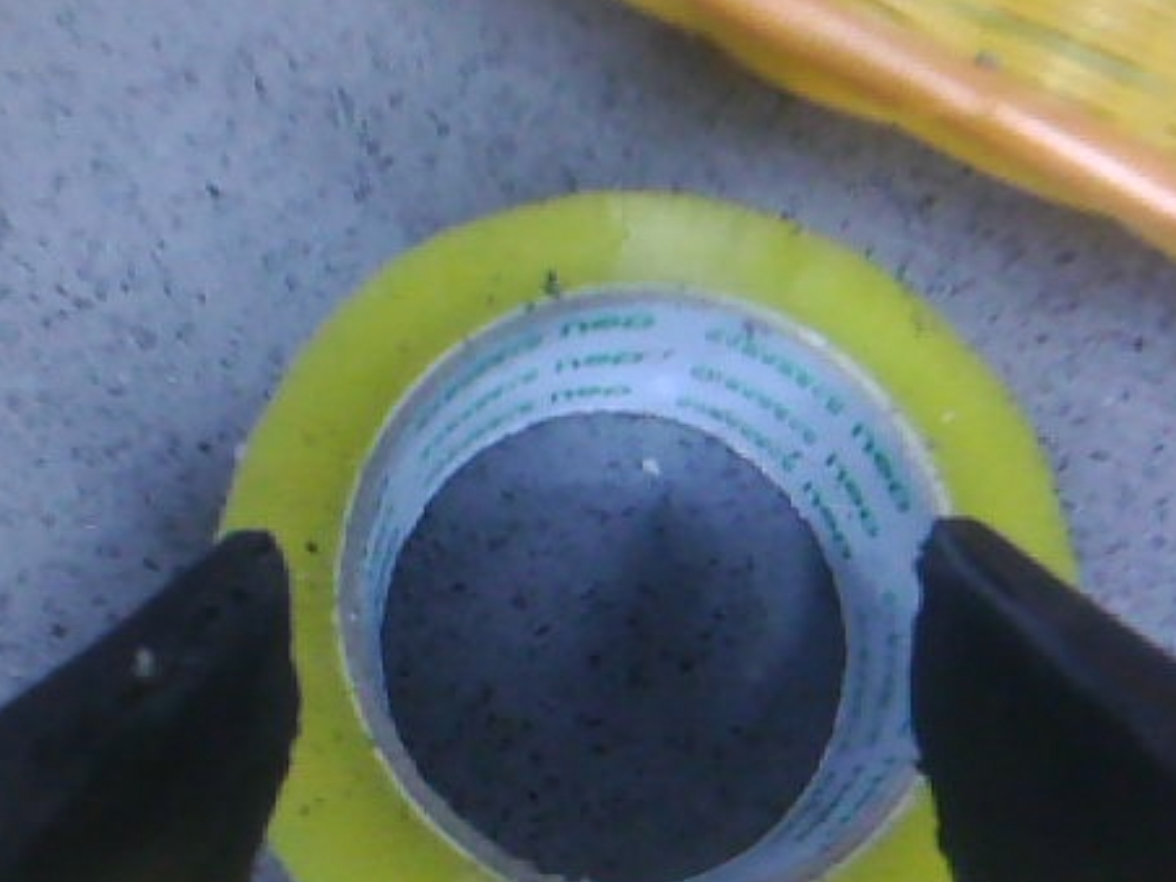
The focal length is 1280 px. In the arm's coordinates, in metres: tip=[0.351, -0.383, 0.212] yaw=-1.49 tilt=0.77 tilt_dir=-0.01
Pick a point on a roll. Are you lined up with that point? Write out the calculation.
Roll: pixel (628, 248)
Where the gripper would land if lowered vertically: (528, 755)
Gap right in the image ≈ 0.007 m
Gap up in the image ≈ 0.061 m
Image right, in the arm's axes = (cos(yaw), sin(yaw)) = (cos(-1.49), sin(-1.49)) = (0.081, -0.997)
Image up, in the arm's axes = (-sin(yaw), cos(yaw)) = (0.997, 0.081)
Move = gap right × image right + gap up × image up = 0.007 × (0.081, -0.997) + 0.061 × (0.997, 0.081) = (0.061, -0.002) m
New position = tip + move = (0.351, -0.383) + (0.061, -0.002) = (0.412, -0.385) m
Distance to move = √(0.061² + (-0.002)²) = 0.061 m
Lined up (within 0.02 m)? 0.061 ≥ 0.02, so no
